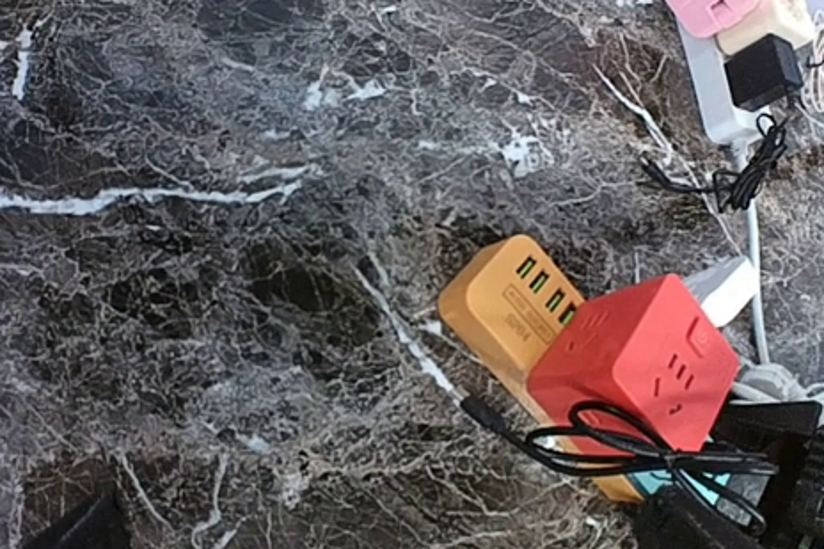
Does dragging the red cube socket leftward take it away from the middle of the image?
no
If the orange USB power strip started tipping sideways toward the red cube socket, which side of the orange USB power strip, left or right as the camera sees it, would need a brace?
right
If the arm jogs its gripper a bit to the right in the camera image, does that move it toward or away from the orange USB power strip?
toward
